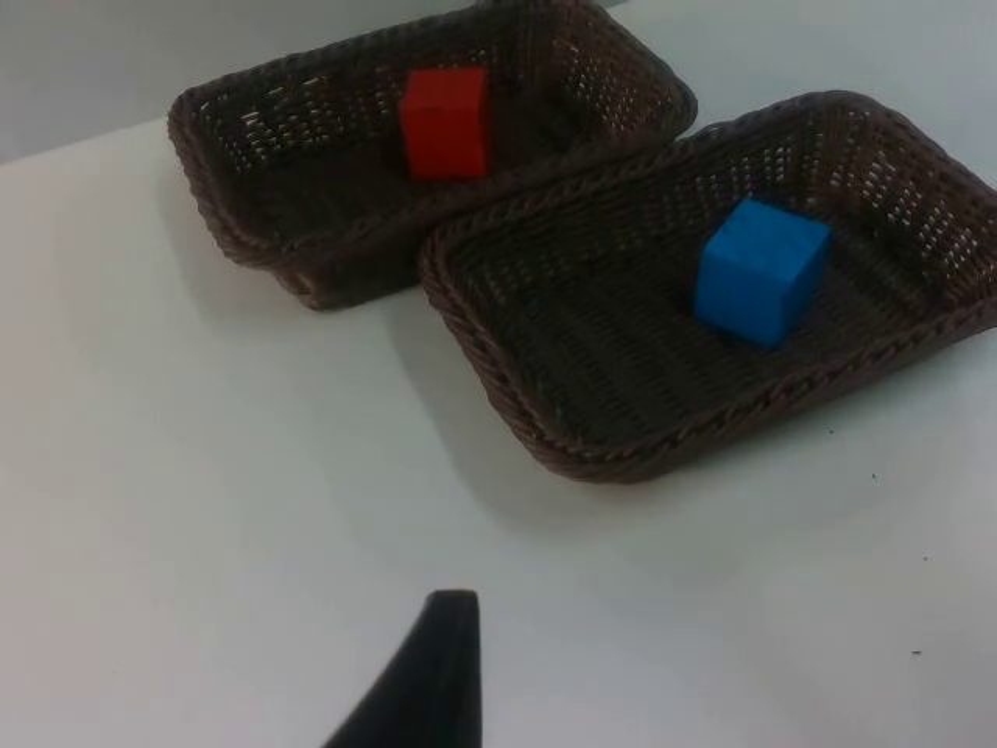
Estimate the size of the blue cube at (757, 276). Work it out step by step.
Actual span ≈ 6.7 cm
Endpoints: (736, 333), (782, 211)
Span in the image = sqrt((782 - 736)^2 + (333 - 211)^2) = 130 px
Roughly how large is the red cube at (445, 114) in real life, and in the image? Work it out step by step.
Actual span ≈ 6.4 cm
Endpoints: (443, 71), (448, 178)
Span in the image = sqrt((448 - 443)^2 + (178 - 71)^2) = 107 px
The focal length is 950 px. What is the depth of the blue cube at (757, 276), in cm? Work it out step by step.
Distance from the camera = focal length * actual span / span in the image = 950 * 6.7 / 130 = 49.0 cm
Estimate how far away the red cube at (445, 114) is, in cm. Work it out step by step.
Distance from the camera = focal length * actual span / span in the image = 950 * 6.4 / 107 = 56.8 cm
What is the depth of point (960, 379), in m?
0.503
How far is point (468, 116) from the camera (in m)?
0.568
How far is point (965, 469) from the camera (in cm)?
46.7
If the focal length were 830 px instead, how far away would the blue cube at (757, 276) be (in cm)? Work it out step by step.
Distance from the camera = focal length * actual span / span in the image = 830 * 6.7 / 130 = 42.8 cm
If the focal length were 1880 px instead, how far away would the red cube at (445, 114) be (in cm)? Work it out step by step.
Distance from the camera = focal length * actual span / span in the image = 1880 * 6.4 / 107 = 112.4 cm
